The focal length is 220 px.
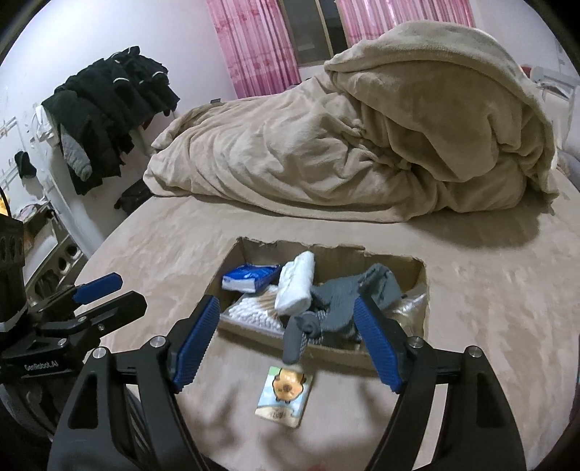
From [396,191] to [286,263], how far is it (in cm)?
23.9

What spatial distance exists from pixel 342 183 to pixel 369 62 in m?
0.22

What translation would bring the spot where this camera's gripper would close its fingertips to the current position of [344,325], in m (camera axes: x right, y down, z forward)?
(0.050, 0.041, 0.053)

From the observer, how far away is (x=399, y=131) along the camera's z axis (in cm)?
30.0

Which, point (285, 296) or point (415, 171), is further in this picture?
point (415, 171)

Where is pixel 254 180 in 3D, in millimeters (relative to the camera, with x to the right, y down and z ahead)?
(-70, -123, 468)

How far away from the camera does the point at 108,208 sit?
4.650ft

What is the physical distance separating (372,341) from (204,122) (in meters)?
0.83

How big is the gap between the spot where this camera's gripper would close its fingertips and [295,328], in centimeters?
7.0

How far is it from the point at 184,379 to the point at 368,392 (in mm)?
214

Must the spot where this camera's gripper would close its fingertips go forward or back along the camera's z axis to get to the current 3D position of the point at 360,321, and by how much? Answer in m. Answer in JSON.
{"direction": "back", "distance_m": 0.024}

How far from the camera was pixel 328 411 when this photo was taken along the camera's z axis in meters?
0.18

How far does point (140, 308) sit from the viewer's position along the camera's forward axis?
12.2 centimetres

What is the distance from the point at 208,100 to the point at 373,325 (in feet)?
9.37

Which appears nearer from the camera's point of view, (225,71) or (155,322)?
(155,322)

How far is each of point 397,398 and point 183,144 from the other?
29.68 inches

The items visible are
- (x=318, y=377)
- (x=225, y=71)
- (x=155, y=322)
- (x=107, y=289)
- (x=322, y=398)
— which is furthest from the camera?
(x=225, y=71)

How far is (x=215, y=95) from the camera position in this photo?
226.6cm

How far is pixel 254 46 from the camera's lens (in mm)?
1967

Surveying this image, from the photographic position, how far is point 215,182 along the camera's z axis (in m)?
0.54

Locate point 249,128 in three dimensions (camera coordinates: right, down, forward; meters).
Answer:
(-0.090, -0.261, 0.489)

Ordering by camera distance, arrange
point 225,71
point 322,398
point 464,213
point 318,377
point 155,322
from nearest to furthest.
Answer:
point 322,398 → point 318,377 → point 155,322 → point 464,213 → point 225,71

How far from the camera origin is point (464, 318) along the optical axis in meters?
0.21

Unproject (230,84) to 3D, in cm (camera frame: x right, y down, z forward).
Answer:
(-76.2, -205.5, 243.4)

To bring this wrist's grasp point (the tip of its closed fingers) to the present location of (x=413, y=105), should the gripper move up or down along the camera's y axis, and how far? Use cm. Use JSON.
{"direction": "up", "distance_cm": 21.1}

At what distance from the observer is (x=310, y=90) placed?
1.664ft

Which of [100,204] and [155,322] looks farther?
[100,204]
